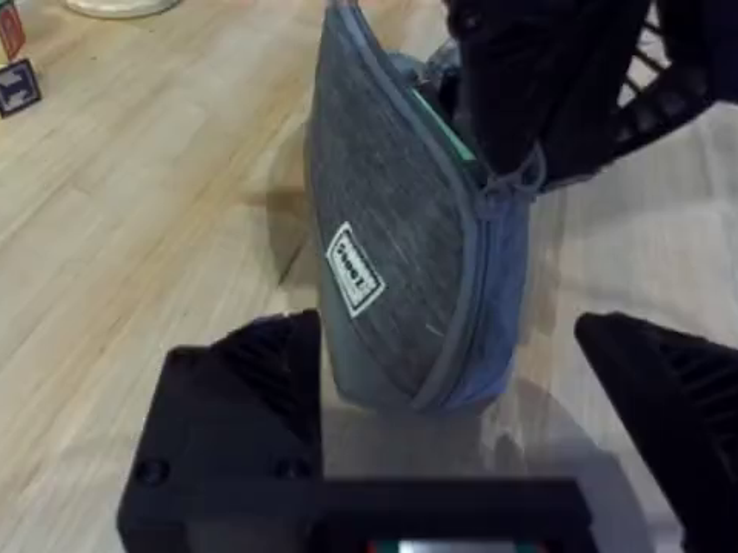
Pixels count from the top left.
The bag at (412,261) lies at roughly 22 cm from the camera.
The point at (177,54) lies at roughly 39 cm from the camera.
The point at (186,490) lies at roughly 10 cm from the camera.
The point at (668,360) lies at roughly 17 cm from the camera.
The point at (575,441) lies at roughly 25 cm from the camera.
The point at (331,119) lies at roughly 22 cm from the camera.
